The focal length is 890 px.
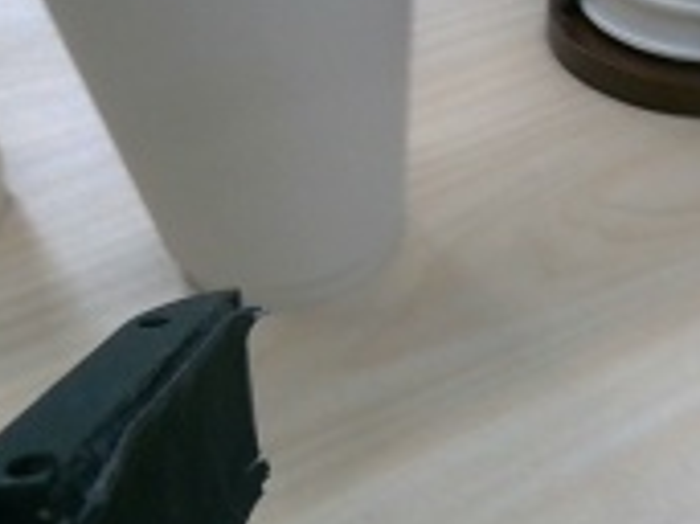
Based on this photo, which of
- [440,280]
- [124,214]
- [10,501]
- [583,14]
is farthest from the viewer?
[583,14]

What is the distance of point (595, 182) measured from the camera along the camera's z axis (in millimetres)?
249

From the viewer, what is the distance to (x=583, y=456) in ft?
0.599

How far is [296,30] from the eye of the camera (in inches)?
6.64

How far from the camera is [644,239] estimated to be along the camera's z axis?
0.230 metres

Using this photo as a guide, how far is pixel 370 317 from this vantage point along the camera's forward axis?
221 mm

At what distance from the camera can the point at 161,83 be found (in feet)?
0.584

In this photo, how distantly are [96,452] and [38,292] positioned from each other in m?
0.175

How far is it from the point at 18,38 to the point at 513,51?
17.4 cm

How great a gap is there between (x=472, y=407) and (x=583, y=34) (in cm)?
14.7

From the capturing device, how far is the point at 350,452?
0.628 ft

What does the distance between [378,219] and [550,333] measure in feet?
0.165

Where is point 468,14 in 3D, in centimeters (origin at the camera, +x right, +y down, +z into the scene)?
(4.5, -9.2, 32.8)

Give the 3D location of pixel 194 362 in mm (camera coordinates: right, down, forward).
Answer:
(-14, 9, 88)

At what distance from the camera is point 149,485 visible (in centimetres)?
7.9

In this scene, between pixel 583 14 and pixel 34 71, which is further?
pixel 34 71

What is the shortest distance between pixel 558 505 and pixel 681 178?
116 millimetres

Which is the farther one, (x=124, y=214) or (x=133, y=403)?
(x=124, y=214)

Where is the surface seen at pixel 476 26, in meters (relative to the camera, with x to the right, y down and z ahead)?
(0.047, -0.086, 0.321)

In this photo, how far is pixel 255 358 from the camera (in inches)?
8.48

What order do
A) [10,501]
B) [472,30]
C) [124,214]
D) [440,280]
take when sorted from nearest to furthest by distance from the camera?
[10,501] → [440,280] → [124,214] → [472,30]
